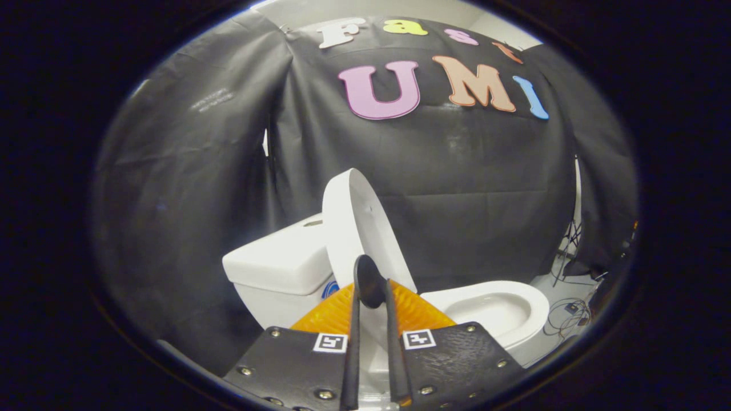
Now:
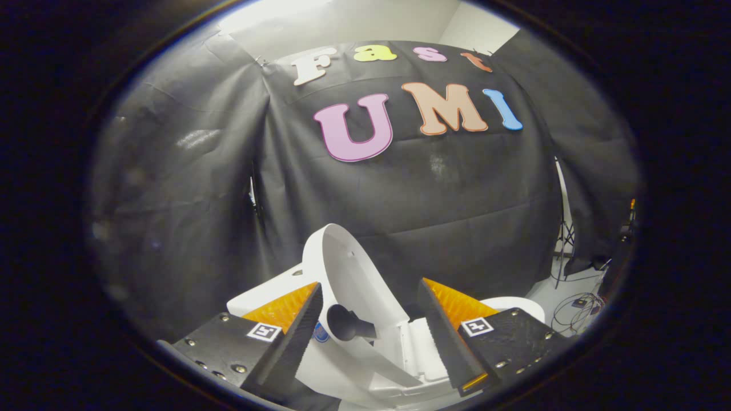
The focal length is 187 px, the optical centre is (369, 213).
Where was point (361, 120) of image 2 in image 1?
[387, 82]
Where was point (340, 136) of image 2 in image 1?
[364, 94]
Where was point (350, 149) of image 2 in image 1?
[374, 108]
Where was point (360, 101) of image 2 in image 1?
[388, 65]
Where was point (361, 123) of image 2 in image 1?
[388, 85]
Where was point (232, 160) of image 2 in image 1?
[249, 110]
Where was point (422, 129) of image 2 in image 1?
[451, 98]
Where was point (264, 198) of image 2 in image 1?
[278, 148]
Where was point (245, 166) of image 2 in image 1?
[261, 118]
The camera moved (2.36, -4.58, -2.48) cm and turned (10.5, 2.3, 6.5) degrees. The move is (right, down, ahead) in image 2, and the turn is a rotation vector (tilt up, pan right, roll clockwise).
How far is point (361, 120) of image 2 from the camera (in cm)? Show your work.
Match in image 1: (387, 82)
Lens distortion: too large to triangulate
Depth by eye ~ 67.3 cm
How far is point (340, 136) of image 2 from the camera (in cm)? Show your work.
Match in image 1: (364, 94)
Lens distortion: too large to triangulate
Depth by eye ~ 67.9 cm
